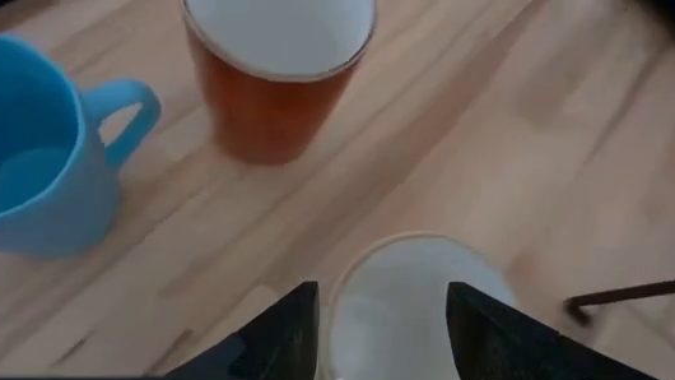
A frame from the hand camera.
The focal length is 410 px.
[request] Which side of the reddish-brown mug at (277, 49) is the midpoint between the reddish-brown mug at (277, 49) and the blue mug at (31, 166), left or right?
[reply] Left
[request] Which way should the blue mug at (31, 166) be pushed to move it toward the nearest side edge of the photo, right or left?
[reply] Left
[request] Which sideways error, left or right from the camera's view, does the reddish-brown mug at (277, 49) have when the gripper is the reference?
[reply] Left
